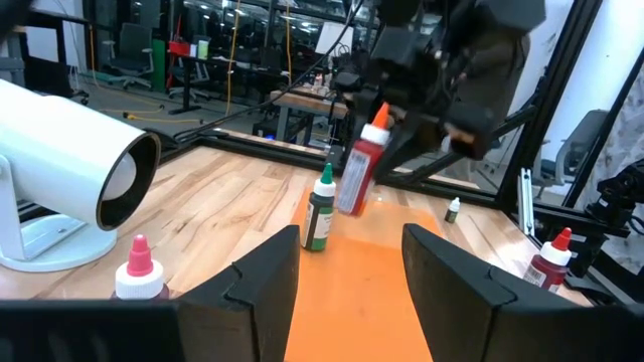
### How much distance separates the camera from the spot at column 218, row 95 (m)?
4.129 meters

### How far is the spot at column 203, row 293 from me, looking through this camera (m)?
0.062 meters

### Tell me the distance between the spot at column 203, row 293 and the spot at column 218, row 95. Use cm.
442.8 centimeters

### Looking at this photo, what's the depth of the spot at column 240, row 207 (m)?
0.525 meters

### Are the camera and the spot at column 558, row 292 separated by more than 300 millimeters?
Yes

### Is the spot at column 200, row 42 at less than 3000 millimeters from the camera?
No

